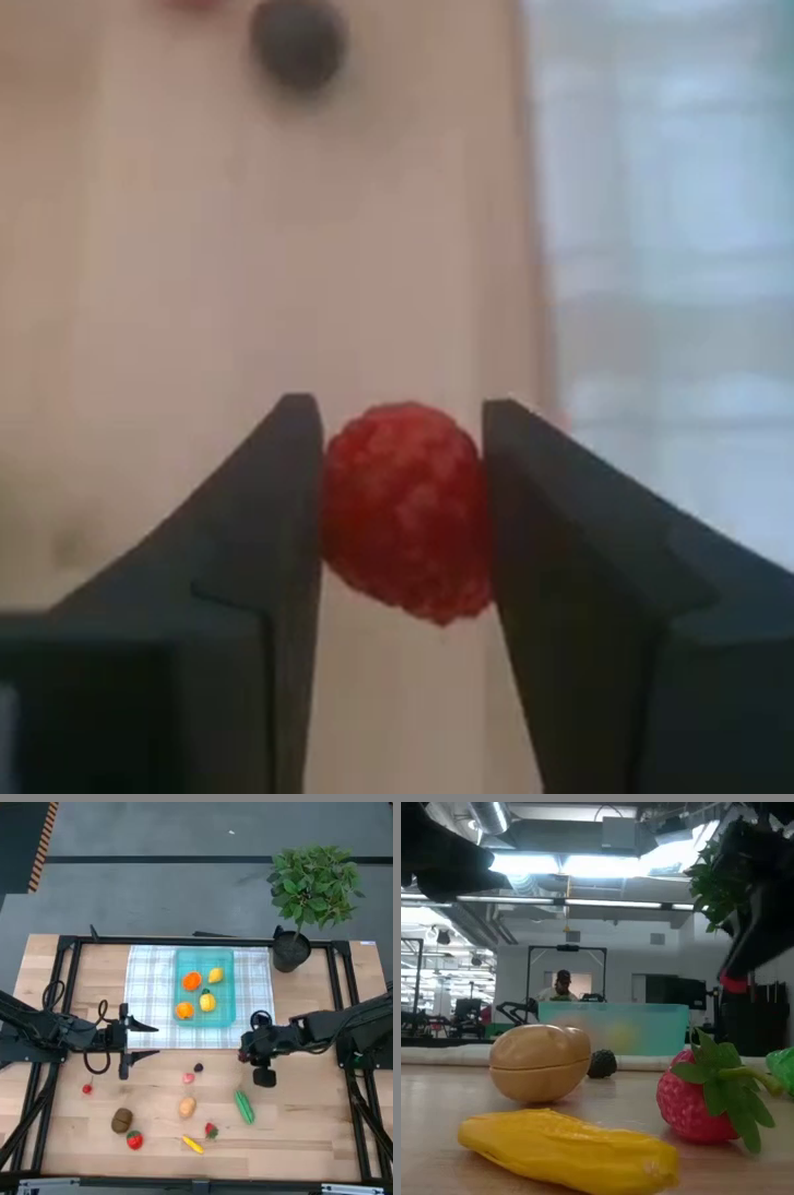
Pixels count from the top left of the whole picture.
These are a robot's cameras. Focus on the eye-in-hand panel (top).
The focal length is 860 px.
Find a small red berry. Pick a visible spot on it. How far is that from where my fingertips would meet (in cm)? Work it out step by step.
Where the fingertips would meet: pixel (397, 456), depth ≈ 10.9 cm
Small red berry: pixel (403, 535), depth ≈ 9.8 cm
Ahead = object depth − fingertip depth = 9.8 − 10.9 = -1.1 cm
Right of the fingertips ≈ 0.0 cm
Down from the fingertips ≈ 0.7 cm
Distance = √(ahead² + right² + down²) = √((-1.1)² + 0.0² + 0.7²) = 1.3 cm
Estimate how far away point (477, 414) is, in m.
0.199
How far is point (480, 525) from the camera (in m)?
0.100
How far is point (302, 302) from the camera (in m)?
0.210
